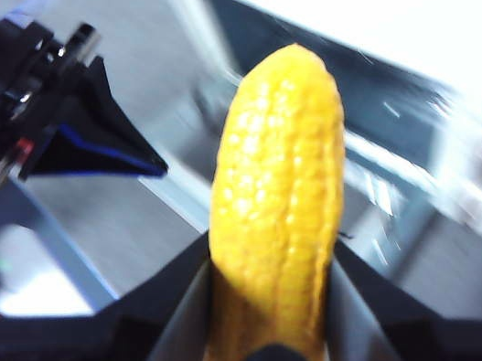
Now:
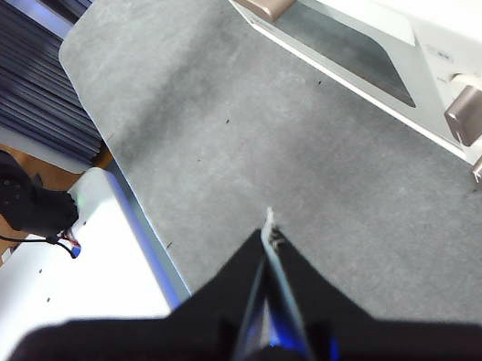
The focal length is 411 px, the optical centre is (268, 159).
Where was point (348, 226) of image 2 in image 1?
hidden
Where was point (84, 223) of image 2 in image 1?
[8, 291]
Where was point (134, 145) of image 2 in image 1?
[77, 200]
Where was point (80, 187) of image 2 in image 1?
[1, 249]
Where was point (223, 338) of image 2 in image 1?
on the gripper
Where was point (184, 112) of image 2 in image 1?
hidden
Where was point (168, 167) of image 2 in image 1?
[126, 223]
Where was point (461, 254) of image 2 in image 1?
[436, 286]
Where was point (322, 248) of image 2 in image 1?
hidden
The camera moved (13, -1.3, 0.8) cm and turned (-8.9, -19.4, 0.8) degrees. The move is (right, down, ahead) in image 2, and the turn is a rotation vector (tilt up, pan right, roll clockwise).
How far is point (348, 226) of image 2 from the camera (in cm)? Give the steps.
In image 1: hidden, so can't triangulate
Depth by eye ≈ 36.8 cm
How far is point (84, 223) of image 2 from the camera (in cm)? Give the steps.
In image 1: (8, 291)
Lens distortion: small
Corrected for the turn = (8, 291) rotated by (8.9, 19.4, -0.8) degrees = (180, 213)
Shift in x = 180 - 84 = 96 px
Pixels from centre = 180 - 268 = -88 px
Depth = (focal length × move right - pixels from centre × move ahead) / shift = (411 × 13 - (-88) × 0.8) / 96 = (5343 - (-70.4)) / 96 = 5413.4 / 96 = 56.4 cm
